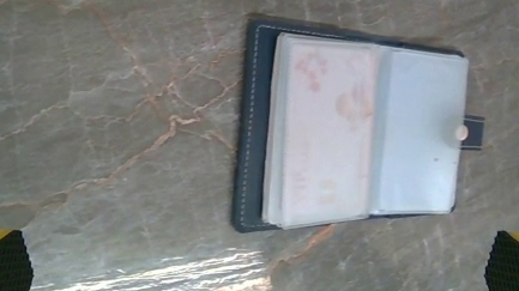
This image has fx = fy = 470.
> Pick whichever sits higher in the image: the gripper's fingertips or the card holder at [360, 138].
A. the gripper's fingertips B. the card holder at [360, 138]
B
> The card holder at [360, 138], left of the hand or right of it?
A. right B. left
A
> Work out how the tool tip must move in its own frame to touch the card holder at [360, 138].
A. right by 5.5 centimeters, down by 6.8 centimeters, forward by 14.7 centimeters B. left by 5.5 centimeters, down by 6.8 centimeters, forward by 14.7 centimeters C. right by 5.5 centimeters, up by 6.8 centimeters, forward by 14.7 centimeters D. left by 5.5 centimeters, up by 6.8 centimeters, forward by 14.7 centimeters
A
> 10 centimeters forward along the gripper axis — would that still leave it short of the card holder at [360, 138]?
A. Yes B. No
A
